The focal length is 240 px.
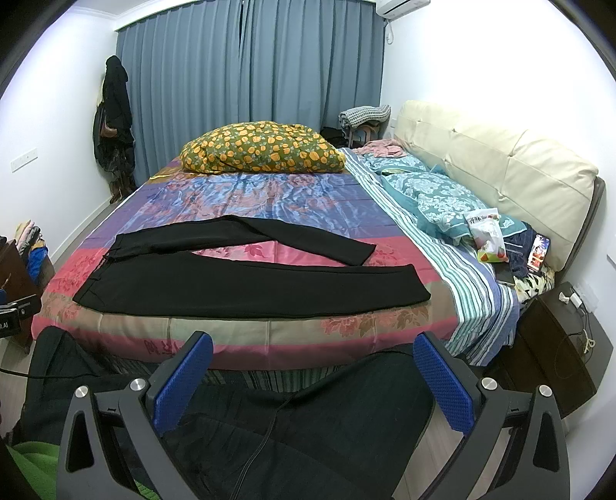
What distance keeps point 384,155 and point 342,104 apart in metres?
1.384

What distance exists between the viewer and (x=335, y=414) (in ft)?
0.974

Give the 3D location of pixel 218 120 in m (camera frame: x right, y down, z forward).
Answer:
(-1.030, -1.582, 2.123)

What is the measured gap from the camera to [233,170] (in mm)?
1210

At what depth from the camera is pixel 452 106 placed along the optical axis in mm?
1000

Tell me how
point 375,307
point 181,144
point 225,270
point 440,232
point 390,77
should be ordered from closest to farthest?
point 375,307
point 225,270
point 440,232
point 390,77
point 181,144

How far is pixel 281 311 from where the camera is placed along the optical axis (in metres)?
0.457

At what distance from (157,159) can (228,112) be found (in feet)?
3.411

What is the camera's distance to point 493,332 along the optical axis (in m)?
0.538

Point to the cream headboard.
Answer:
(520, 169)

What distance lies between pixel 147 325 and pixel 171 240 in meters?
0.311

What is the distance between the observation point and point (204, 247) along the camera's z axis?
24.68 inches

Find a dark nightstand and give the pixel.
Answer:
(554, 342)

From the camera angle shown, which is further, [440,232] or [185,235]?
[440,232]

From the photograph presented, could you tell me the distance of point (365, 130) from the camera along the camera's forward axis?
2.230m

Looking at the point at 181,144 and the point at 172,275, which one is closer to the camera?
the point at 172,275

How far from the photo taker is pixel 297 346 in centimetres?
43.5

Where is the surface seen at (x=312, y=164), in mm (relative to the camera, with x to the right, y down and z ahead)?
(9, -537, 1199)

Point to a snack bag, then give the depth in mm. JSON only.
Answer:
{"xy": [487, 235], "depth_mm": 625}

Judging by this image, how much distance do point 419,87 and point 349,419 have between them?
2255mm
